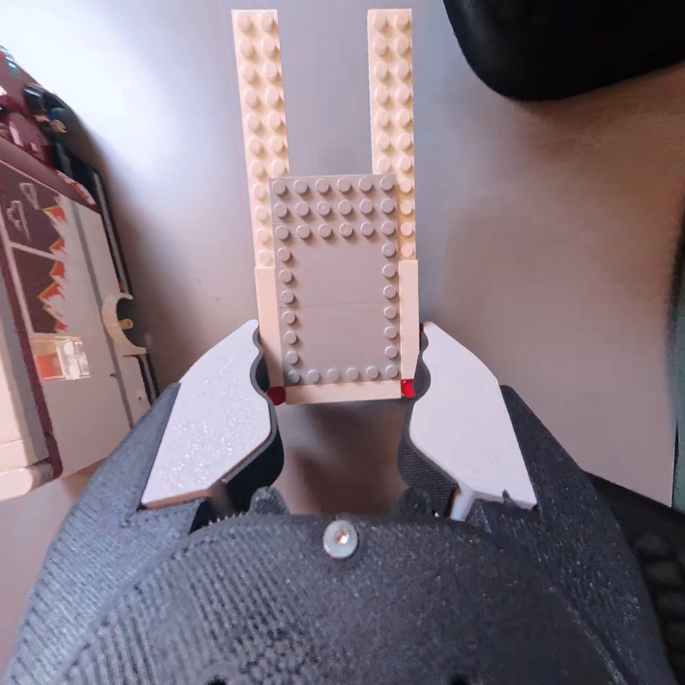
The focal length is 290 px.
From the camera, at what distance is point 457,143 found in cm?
15.9

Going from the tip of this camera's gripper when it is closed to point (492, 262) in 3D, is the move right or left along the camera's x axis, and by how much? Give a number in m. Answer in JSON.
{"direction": "right", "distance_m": 0.083}

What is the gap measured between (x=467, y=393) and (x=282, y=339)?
69 mm

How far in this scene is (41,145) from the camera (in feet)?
0.42

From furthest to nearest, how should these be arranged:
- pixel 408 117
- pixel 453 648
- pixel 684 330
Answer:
pixel 684 330 > pixel 408 117 > pixel 453 648

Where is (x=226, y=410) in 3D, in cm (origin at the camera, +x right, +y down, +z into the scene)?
(-3.2, 1.9, 8.0)

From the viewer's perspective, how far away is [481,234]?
6.24 inches

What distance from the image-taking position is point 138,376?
14.1cm

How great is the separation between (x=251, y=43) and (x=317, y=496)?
19.7 cm

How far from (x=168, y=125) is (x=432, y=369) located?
18.6 cm

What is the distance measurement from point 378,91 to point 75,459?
17.0cm

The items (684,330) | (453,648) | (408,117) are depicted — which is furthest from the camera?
(684,330)

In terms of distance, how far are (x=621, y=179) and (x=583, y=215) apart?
0.03m

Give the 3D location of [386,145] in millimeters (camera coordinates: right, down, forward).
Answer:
(17, -74, 108)

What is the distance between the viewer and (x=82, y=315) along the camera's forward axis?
118 mm

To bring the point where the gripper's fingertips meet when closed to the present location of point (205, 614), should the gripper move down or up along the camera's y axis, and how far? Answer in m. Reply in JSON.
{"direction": "down", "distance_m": 0.048}

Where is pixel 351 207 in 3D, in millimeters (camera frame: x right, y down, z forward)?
(3, -51, 108)

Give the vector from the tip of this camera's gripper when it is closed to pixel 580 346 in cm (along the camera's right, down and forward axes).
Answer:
(13.2, 1.1, 1.5)

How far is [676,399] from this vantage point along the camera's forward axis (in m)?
0.16

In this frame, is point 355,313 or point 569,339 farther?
point 569,339

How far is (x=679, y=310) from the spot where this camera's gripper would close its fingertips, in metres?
0.18

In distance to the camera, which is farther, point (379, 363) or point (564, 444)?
point (564, 444)

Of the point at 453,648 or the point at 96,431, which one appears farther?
the point at 96,431

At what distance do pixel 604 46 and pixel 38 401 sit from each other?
0.29 meters

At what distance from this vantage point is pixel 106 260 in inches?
5.48

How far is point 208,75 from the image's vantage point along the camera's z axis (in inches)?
6.14

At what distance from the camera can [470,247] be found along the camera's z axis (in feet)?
0.52
